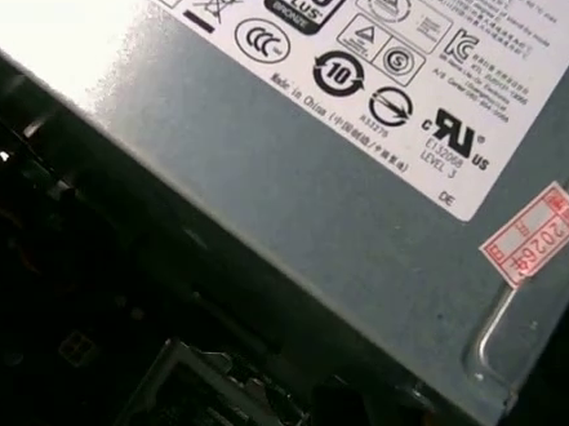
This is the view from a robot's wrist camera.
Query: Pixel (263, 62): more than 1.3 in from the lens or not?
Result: Yes
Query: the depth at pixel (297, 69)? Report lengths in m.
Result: 0.068 m from the camera.
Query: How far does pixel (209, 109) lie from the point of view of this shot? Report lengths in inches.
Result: 2.6 in.
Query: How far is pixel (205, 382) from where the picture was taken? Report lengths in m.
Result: 0.191 m or so.
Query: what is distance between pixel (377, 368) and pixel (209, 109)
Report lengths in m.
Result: roughly 0.044 m
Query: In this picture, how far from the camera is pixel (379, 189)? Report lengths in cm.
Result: 6.4 cm or so.
